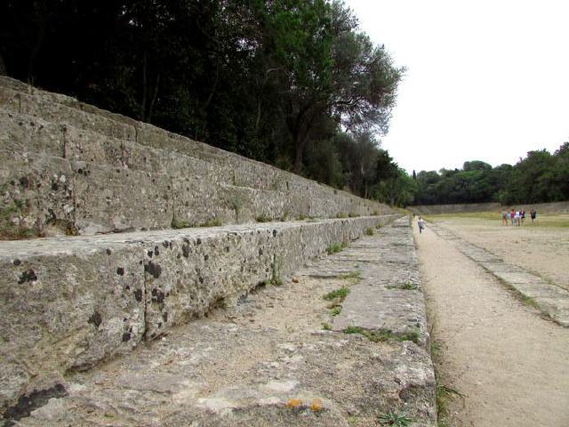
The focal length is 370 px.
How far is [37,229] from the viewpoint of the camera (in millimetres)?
1862

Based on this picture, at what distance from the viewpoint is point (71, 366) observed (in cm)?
116

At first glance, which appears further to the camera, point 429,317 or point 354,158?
point 354,158

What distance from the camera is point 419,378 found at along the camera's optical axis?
131 centimetres

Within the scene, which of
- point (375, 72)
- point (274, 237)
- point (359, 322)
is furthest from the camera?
point (375, 72)

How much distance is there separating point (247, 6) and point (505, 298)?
13.3 metres

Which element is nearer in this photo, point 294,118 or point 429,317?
point 429,317

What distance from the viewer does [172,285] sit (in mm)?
1623

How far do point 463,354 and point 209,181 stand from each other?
2.74 meters

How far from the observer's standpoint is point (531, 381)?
2.16 meters

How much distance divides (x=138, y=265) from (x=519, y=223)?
4083cm

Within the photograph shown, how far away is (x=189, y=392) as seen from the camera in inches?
45.8

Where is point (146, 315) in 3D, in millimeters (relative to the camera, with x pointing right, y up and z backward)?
(-548, -404, -1470)

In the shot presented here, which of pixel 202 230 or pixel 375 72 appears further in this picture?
pixel 375 72

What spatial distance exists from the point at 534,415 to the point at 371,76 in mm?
18726

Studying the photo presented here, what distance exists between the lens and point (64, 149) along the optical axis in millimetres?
2434

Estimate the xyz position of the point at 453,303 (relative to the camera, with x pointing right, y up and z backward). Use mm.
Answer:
(2035, -1084, -4453)

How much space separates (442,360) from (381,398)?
157 centimetres

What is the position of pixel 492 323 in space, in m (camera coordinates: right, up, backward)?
(1.98, -1.05, -3.54)

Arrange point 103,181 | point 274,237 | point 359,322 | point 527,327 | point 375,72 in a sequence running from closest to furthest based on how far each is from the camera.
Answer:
1. point 359,322
2. point 103,181
3. point 274,237
4. point 527,327
5. point 375,72

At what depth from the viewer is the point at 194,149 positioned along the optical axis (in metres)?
4.68

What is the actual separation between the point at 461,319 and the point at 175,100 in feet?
29.7

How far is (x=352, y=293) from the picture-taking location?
2613mm
